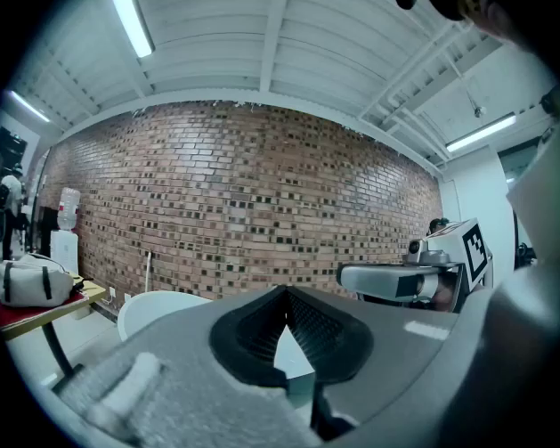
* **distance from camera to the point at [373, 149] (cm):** 131.8
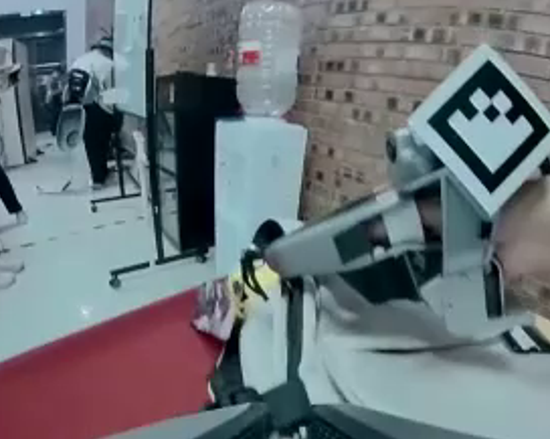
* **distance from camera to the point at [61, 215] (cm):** 234.6
